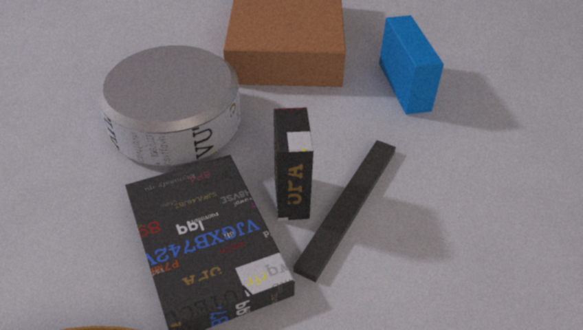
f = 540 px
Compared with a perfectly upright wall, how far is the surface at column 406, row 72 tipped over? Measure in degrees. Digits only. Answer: 0
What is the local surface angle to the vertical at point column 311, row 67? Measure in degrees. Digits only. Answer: 0
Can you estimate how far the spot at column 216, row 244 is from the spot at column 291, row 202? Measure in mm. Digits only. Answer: 46
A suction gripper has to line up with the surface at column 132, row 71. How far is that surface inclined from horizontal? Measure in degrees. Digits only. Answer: 0
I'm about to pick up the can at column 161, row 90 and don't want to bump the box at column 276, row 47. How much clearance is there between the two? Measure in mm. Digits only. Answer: 9
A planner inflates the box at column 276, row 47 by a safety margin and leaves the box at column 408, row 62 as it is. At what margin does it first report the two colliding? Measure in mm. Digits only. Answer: 28
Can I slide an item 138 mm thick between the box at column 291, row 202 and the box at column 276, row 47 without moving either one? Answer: no
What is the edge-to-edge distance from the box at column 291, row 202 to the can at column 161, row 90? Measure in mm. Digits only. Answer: 39
